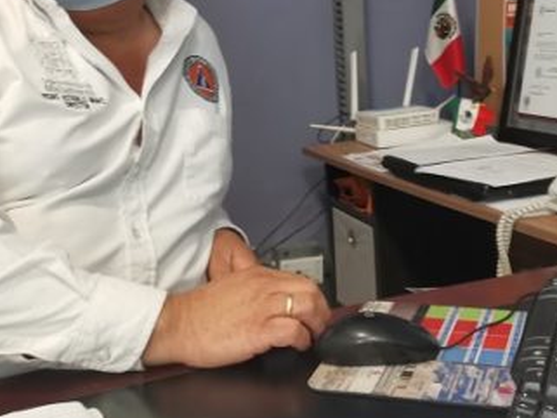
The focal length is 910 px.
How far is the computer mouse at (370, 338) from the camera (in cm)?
87.8
